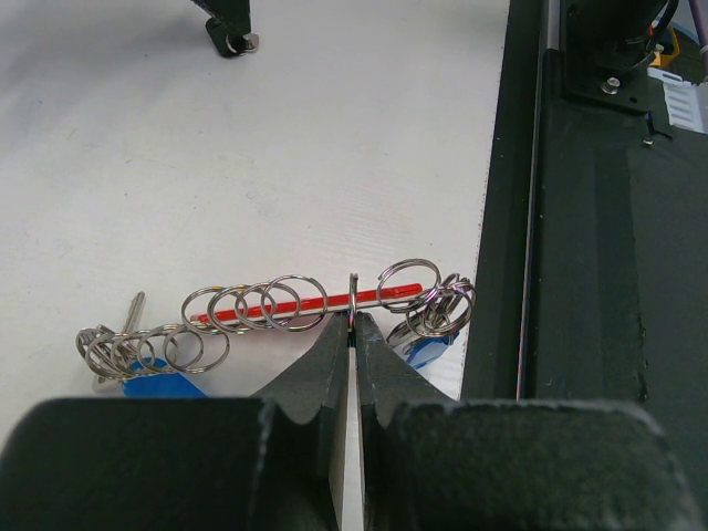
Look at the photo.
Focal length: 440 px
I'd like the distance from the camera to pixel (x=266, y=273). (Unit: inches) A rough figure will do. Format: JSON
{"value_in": 9}
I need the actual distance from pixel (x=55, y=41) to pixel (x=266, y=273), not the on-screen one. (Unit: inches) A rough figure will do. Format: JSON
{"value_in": 9}
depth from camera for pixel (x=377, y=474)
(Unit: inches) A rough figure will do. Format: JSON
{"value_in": 2}
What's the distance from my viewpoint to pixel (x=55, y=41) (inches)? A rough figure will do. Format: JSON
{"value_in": 12}
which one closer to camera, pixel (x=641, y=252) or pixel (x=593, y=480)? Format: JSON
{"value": "pixel (x=593, y=480)"}
